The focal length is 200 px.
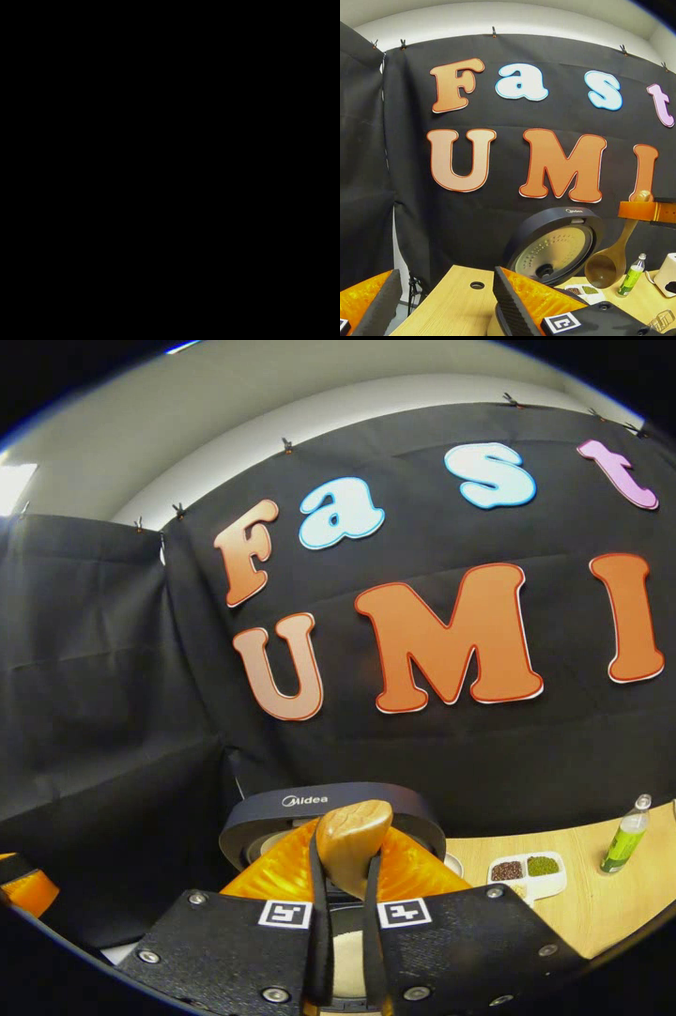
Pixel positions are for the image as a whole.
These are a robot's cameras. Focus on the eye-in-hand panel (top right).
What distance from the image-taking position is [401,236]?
0.902 m

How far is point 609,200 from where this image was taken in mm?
828

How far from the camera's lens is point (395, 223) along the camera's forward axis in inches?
35.16

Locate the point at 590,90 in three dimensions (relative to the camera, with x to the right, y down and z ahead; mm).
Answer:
(436, -425, 861)

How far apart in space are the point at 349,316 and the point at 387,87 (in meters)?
1.179

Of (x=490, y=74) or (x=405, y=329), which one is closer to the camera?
(x=405, y=329)

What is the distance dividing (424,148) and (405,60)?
636 millimetres

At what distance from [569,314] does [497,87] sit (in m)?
0.954

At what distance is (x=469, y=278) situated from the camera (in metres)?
0.716

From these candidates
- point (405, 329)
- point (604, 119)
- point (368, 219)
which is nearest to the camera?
point (405, 329)

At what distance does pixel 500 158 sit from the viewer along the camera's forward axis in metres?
0.852

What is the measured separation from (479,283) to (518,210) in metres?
0.391

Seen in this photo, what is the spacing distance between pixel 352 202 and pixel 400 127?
1.638 ft

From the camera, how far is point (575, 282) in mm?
710

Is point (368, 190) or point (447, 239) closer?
point (368, 190)

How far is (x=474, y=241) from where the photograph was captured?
34.80 inches

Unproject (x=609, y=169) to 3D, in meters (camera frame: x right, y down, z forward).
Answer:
(0.469, -0.007, 0.834)

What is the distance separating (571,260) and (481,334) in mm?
343

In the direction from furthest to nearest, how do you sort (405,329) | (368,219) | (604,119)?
(604,119) > (368,219) > (405,329)

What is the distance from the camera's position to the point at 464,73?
884 mm

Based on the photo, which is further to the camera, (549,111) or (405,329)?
(549,111)

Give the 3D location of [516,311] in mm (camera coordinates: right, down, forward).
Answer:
(12, 80, 77)

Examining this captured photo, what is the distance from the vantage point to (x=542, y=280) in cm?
41.7
